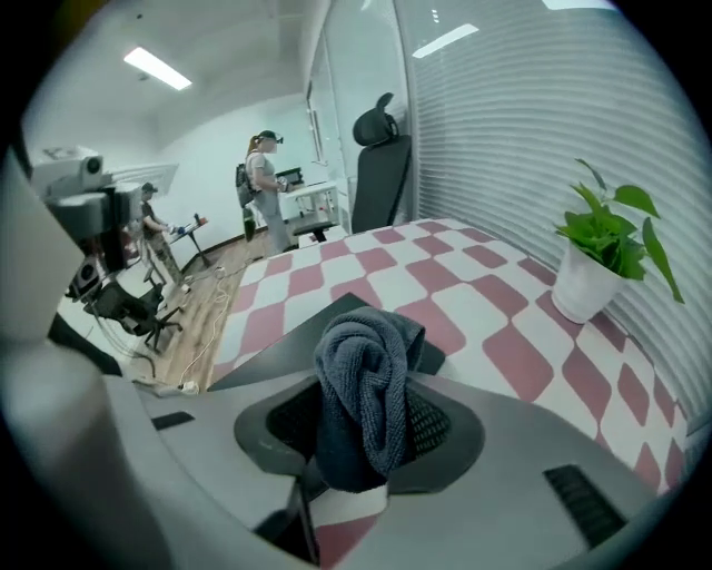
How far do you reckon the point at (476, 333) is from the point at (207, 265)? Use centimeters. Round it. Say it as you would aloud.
three hundred eighty-one centimetres
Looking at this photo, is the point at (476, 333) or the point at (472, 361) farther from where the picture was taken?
the point at (476, 333)
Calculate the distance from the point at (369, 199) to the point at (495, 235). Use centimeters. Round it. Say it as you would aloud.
fifty-three centimetres
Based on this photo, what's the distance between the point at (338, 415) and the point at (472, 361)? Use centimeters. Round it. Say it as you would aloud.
fifteen centimetres
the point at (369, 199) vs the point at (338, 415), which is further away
the point at (369, 199)
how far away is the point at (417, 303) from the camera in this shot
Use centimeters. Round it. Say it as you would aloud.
twenty-two centimetres
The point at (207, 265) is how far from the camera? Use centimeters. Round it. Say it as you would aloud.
two hundred fifty-three centimetres
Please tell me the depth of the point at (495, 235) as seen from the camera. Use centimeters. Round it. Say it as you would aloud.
thirty-seven centimetres
